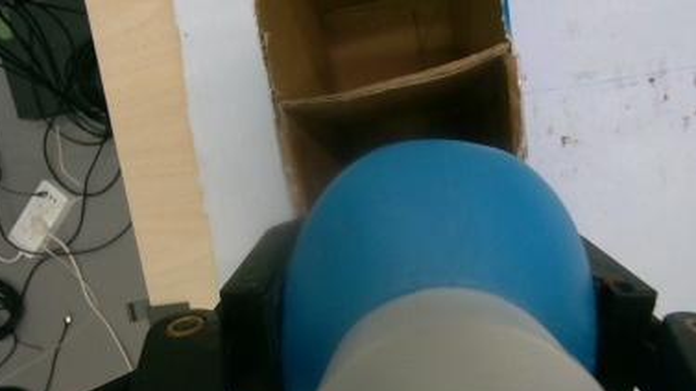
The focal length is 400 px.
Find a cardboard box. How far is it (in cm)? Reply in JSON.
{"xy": [425, 76], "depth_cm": 16.1}
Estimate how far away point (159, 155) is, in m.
0.368
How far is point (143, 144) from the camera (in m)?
0.369
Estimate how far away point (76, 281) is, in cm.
112.8
